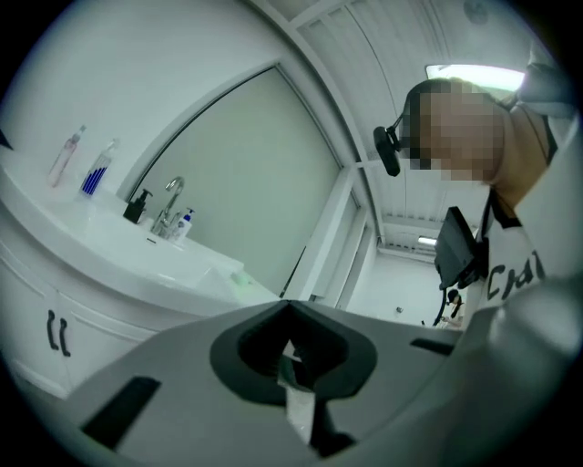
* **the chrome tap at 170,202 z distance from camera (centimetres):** 47.6
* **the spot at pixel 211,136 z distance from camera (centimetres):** 72.4
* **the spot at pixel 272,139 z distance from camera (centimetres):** 104.9
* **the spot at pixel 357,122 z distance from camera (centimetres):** 141.9
